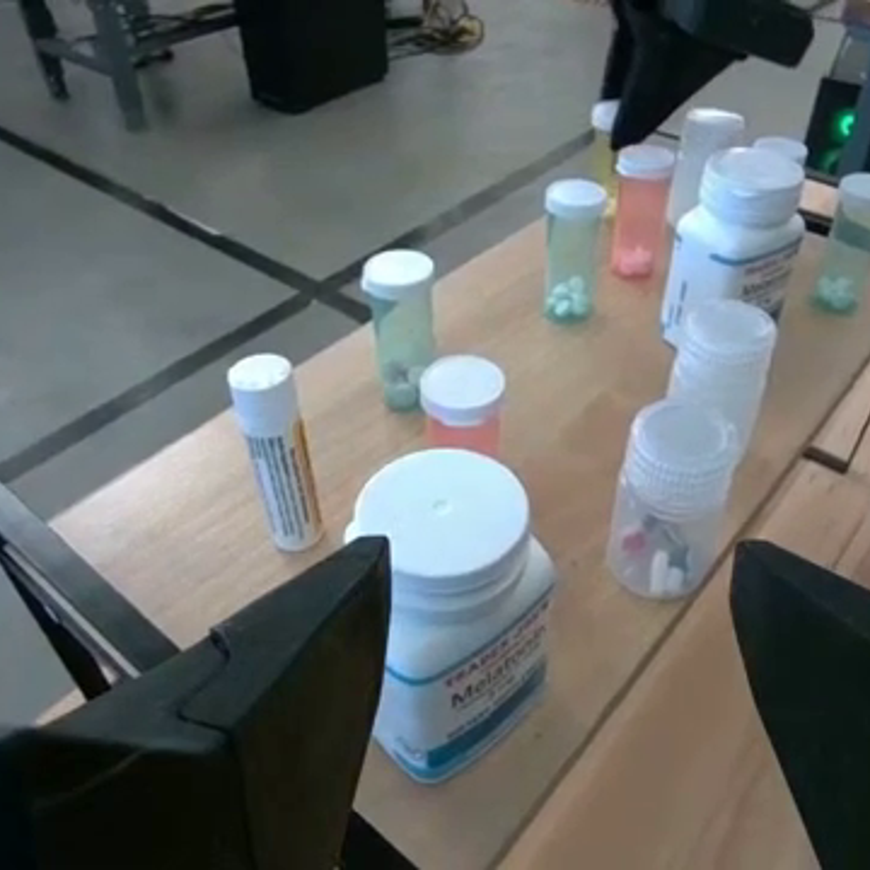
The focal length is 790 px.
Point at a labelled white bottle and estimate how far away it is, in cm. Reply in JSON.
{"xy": [738, 238], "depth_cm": 31.3}
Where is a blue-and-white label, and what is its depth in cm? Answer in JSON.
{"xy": [448, 711], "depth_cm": 18.9}
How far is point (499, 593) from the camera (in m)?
0.172
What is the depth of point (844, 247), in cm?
36.8
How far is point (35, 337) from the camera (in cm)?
201.3
